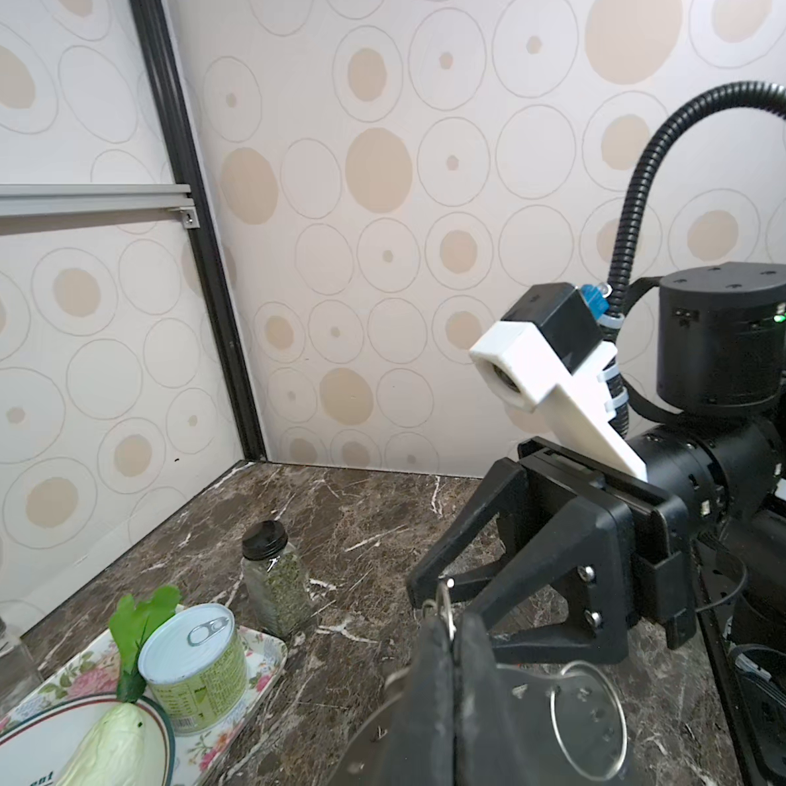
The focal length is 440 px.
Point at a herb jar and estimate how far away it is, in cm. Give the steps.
Pixel: (275, 575)
Edges: (253, 527), (297, 628)
Size in the image = sqrt((297 - 253)**2 + (628 - 527)**2) = 110 px
Real size ~ 11.3 cm
Distance from the camera = focal length * real size / size in the image = 440 * 11.3 / 110 = 45.2 cm
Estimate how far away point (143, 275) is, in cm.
65.9
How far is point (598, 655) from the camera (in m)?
0.177
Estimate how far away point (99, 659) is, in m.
0.445
